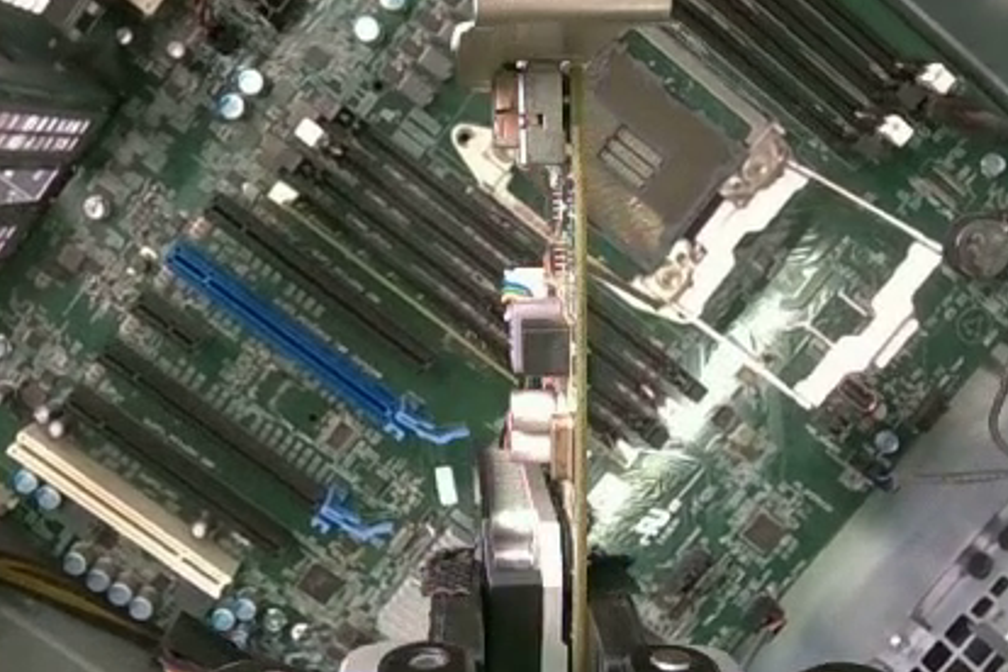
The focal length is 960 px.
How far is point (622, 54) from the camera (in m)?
0.311
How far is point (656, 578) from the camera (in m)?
0.341
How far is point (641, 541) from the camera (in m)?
0.338
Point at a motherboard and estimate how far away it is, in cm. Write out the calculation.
Position in the image: (244, 325)
Opposite edges: (118, 9), (840, 524)
Apparent span = √((840 - 118)² + (524 - 9)²) = 887 px
True span ≈ 29.9 cm
Distance = focal length · true span / apparent span = 960 · 29.9 / 887 = 32.4 cm
